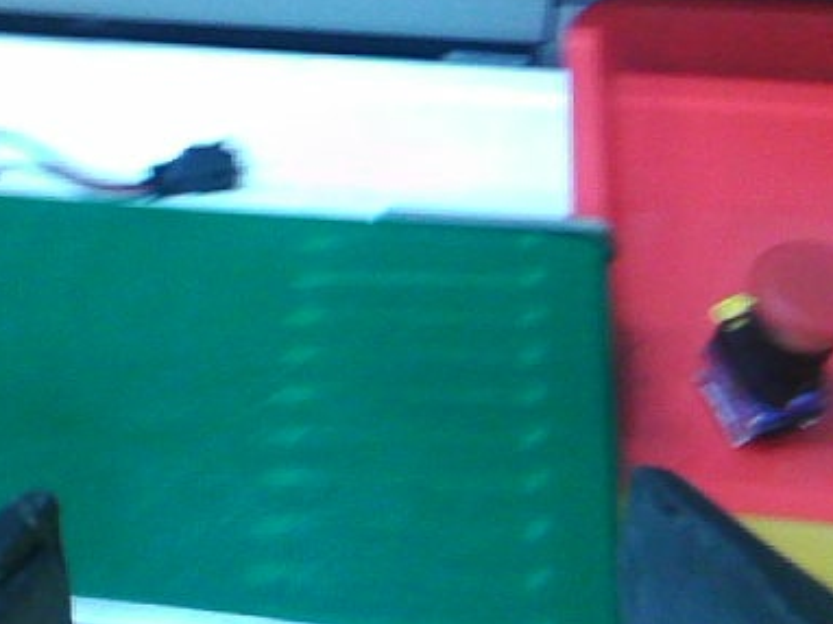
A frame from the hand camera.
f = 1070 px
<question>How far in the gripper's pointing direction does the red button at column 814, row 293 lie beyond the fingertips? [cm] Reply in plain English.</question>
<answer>The red button at column 814, row 293 is 21.2 centimetres ahead.</answer>
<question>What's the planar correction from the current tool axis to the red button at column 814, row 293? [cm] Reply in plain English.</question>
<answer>The gripper should go 14.4 centimetres right and 5.3 centimetres down.</answer>
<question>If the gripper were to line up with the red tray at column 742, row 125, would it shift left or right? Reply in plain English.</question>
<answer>It's right for the red tray at column 742, row 125.</answer>
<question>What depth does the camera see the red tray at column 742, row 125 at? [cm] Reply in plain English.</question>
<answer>Estimated at 48.0 centimetres.</answer>
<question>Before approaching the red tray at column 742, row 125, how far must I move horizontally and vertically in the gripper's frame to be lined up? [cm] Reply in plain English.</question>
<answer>The in-plane displacement from the gripper axis to the red tray at column 742, row 125 amounts to 17.7 centimetres right and 3.7 centimetres down.</answer>
